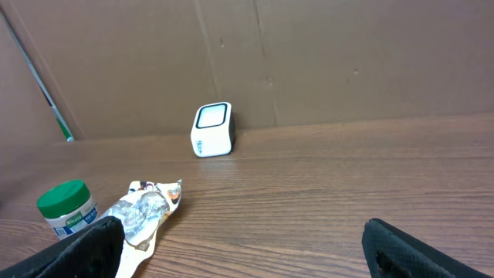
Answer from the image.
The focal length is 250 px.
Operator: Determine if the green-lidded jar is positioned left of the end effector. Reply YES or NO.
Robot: YES
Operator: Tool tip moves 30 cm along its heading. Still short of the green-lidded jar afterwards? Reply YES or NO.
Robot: NO
